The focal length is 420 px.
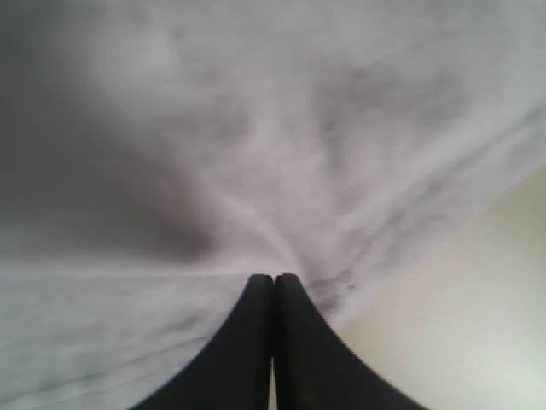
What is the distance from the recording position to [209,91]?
125 mm

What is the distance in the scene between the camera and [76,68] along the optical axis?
0.382ft

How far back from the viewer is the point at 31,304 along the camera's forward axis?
0.453 ft

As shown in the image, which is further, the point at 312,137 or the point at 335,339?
the point at 312,137

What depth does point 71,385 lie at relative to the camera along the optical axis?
15.2 cm

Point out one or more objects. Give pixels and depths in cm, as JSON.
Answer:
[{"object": "shirt", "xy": [256, 154], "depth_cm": 13.4}]

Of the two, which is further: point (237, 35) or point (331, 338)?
point (237, 35)

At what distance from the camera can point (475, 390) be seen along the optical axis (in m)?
0.189

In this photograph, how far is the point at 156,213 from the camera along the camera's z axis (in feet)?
0.442

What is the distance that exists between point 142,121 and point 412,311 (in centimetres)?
12.5

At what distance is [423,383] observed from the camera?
18.3 cm

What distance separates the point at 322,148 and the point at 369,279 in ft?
0.186

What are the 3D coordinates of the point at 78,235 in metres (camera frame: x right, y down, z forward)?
(-0.060, 0.015, 0.132)

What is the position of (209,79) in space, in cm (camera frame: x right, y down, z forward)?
(-1.8, -3.1, 12.4)

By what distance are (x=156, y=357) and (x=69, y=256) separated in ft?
0.164

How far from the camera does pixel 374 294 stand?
0.533ft

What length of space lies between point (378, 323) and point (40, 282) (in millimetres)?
123
